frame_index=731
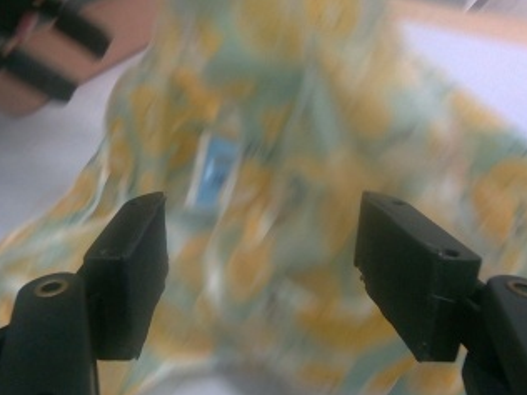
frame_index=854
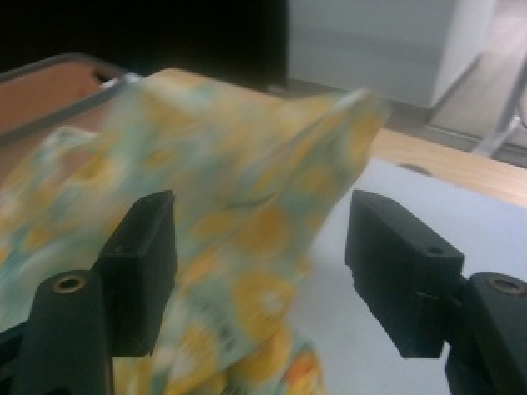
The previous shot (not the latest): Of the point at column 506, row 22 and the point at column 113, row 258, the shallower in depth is the point at column 113, row 258.
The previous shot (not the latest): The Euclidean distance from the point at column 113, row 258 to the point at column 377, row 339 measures 14.4 cm.
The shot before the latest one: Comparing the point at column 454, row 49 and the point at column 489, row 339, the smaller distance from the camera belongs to the point at column 489, row 339.
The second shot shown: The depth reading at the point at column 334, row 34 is 163.9 cm.
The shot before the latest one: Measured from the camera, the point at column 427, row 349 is 7.6 cm away.
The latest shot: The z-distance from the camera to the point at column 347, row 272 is 29.3 cm.
